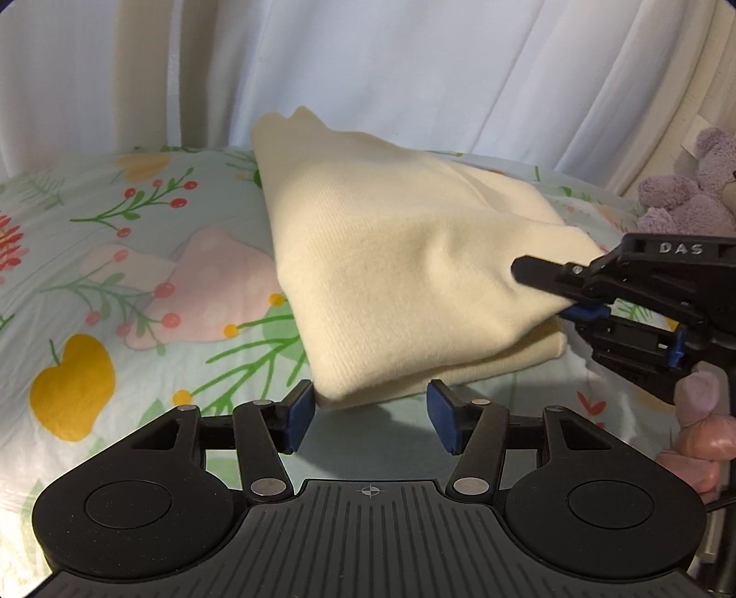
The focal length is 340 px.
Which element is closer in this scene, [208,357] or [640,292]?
[640,292]

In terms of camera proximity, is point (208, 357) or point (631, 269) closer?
point (631, 269)

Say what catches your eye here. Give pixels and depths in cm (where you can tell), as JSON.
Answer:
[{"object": "cream garment", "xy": [396, 276], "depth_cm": 17.2}, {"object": "flowered bedsheet", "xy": [92, 258], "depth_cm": 18.0}, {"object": "white curtain", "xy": [368, 69], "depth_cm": 33.4}, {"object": "purple plush toy", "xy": [686, 189]}]

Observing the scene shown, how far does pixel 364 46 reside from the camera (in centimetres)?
30.7

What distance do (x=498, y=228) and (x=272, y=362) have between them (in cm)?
15.1

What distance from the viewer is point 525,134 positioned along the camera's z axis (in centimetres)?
44.9

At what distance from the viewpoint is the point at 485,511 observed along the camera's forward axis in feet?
0.172

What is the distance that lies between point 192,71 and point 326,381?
0.342 m

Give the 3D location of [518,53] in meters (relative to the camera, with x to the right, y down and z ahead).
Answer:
(0.199, -0.332, 0.334)

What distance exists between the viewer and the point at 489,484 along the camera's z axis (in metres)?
0.061

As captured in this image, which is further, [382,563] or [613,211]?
[613,211]

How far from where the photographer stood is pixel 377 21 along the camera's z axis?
0.281 metres

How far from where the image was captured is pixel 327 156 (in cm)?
22.6

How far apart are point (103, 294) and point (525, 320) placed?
0.813ft

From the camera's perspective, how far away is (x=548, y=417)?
84 millimetres

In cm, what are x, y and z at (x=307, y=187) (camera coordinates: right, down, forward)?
(-3.7, -7.0, 19.9)

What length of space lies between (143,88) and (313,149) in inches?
8.42

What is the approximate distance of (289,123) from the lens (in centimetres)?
27.1
